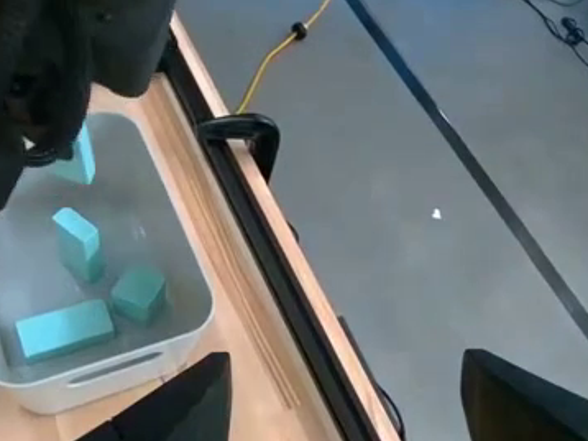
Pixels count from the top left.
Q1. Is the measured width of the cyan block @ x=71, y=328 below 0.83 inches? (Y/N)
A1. N

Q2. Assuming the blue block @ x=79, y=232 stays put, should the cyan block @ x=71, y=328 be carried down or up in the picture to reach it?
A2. up

